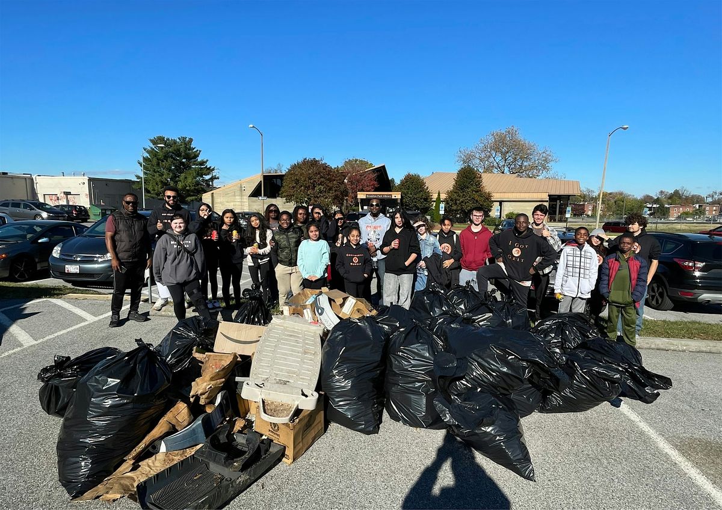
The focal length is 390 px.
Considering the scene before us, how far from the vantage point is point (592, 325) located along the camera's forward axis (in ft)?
13.5

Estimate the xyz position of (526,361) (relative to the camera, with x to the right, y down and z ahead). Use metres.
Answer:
(1.30, 0.83, 3.03)

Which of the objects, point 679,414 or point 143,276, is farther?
point 143,276

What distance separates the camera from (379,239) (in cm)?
674

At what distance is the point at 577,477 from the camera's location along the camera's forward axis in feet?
8.63

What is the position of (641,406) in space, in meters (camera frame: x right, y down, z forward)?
(2.62, 1.42, 3.60)

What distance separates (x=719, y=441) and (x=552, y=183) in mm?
47389

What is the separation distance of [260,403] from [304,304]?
1427mm

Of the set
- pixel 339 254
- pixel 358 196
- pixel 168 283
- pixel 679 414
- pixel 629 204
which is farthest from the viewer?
pixel 629 204

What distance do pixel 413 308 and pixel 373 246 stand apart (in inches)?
72.4

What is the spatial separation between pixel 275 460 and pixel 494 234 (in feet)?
15.0

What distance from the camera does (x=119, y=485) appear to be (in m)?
2.38

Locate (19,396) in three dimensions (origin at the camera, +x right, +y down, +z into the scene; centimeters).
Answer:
(-313, 130, 354)

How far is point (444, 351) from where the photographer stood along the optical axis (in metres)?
3.25

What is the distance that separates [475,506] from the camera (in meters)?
2.36

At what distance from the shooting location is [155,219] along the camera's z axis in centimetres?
561

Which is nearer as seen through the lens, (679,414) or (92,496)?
(92,496)

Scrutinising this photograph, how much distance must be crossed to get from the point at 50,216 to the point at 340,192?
839 inches

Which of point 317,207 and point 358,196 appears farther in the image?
point 358,196

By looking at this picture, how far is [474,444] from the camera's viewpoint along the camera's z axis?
8.95 feet

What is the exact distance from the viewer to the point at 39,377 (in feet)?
9.14

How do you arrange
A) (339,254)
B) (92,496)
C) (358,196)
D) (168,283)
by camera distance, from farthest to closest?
(358,196) > (339,254) > (168,283) > (92,496)

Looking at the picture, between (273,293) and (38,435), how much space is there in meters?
3.93
